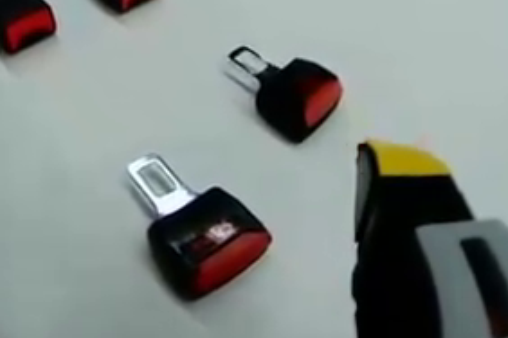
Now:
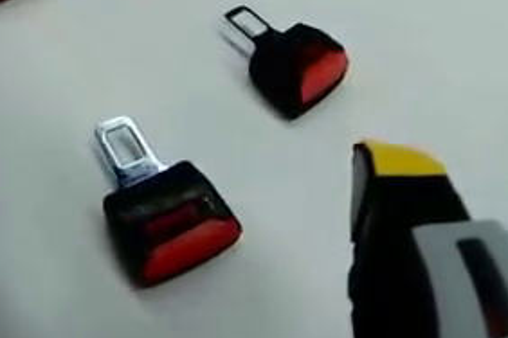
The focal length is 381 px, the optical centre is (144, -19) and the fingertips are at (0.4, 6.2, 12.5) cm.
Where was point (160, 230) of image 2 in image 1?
[203, 248]
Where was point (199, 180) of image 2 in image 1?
[231, 202]
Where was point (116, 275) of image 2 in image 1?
[163, 292]
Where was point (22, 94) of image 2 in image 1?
[48, 141]
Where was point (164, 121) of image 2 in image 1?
[185, 155]
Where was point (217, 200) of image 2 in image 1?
[249, 216]
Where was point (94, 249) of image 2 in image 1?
[139, 271]
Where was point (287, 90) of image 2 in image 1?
[292, 118]
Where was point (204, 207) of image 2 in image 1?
[239, 224]
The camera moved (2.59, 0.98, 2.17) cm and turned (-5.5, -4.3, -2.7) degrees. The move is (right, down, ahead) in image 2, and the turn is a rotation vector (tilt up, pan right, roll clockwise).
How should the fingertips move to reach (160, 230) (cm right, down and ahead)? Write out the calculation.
Match in image 1: (203, 248)
Lens distortion: too large to triangulate
Depth ≈ 12.6 cm
Right of the camera ≈ 0.6 cm
Down from the camera ≈ 9.8 cm
From the fingertips = (right, down, depth) − fingertips = (0.6, 9.8, 12.6) − (0.4, 6.2, 12.5) = (0.2, 3.6, 0.1) cm
Is that point where the fingertips would close? no
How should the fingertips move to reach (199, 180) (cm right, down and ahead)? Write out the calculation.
Match in image 1: (231, 202)
Lens distortion: too large to triangulate
Depth ≈ 14.5 cm
Right of the camera ≈ 2.3 cm
Down from the camera ≈ 8.5 cm
From the fingertips = (right, down, depth) − fingertips = (2.3, 8.5, 14.5) − (0.4, 6.2, 12.5) = (1.9, 2.3, 2.0) cm
Is that point where the fingertips would close? no
